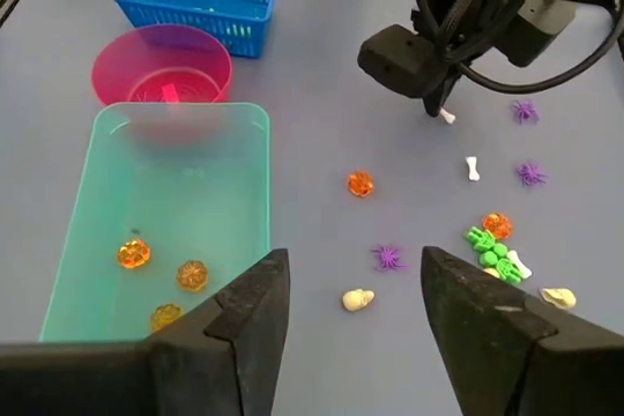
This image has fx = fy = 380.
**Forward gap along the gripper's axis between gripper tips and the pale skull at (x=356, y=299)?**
About 14.5 centimetres.

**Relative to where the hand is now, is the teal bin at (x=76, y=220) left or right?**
Left!

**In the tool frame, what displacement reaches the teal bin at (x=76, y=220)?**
The fingertips will meet the teal bin at (x=76, y=220) after a gripper-frame move of 16.4 centimetres left, 3.6 centimetres down and 12.3 centimetres forward.

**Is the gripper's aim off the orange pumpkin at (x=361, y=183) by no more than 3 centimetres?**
no

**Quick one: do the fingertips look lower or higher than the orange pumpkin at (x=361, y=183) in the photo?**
The fingertips are lower in the photo.

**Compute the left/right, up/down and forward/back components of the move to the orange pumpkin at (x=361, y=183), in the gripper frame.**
Move 2.8 centimetres right, 4.4 centimetres down and 22.9 centimetres forward.

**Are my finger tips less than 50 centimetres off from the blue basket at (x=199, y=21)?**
yes

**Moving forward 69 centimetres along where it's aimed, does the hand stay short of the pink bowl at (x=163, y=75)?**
no

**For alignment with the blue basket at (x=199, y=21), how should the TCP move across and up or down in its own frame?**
The sideways and vertical offset from the gripper's axis to the blue basket at (x=199, y=21) is 12.6 centimetres left and 9.7 centimetres up.

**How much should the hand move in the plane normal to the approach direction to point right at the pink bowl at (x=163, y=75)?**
The alignment correction needed for the pink bowl at (x=163, y=75) in the tool frame is 16.8 centimetres left and 4.7 centimetres up.

